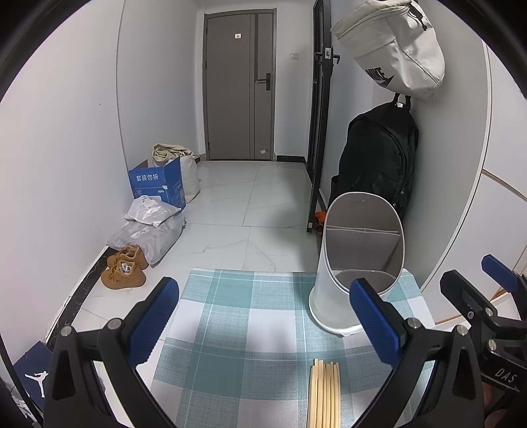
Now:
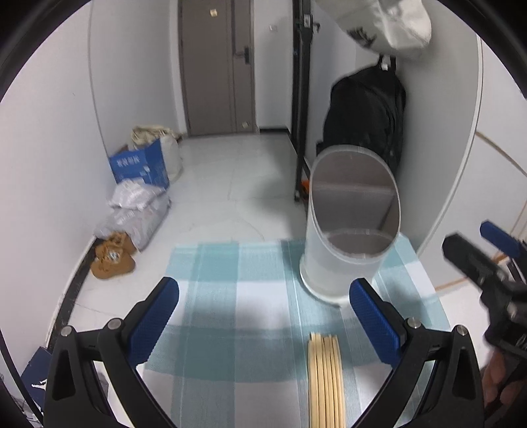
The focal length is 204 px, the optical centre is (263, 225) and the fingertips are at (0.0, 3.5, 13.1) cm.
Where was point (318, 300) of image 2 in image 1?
[324, 330]
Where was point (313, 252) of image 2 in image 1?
[322, 285]
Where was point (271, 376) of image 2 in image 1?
[275, 396]
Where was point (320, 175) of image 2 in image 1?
[333, 217]
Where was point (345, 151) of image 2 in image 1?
[358, 195]
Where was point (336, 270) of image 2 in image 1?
[343, 303]
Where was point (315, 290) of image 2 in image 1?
[322, 321]
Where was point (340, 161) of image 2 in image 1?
[352, 206]
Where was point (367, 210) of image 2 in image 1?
[374, 250]
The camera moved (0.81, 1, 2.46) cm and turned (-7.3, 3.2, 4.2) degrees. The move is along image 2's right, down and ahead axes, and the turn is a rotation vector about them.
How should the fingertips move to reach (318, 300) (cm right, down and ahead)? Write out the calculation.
Same point in image 1: (324, 330)
Lens distortion: too large to triangulate
Estimated depth ~ 26.2 cm
Right of the camera ~ 7.7 cm
Down from the camera ~ 10.5 cm
Offset = (right, down, depth) - fingertips = (7.7, 10.5, 26.2) - (0.0, 3.5, 13.1) = (7.7, 7.0, 13.1) cm
Between the fingers? no
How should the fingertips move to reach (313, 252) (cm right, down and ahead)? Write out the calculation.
Same point in image 1: (322, 285)
Lens distortion: small
Corrected for the turn = (322, 285) rotated by (7.3, -3.2, -4.2) degrees = (312, 253)
Parallax in x = 312 - 313 = -1 px, too small to triangulate
Estimated depth ~ 22.0 cm
Right of the camera ~ 5.5 cm
Down from the camera ~ 3.1 cm
Offset = (right, down, depth) - fingertips = (5.5, 3.1, 22.0) - (0.0, 3.5, 13.1) = (5.5, -0.4, 8.9) cm
Between the fingers? no
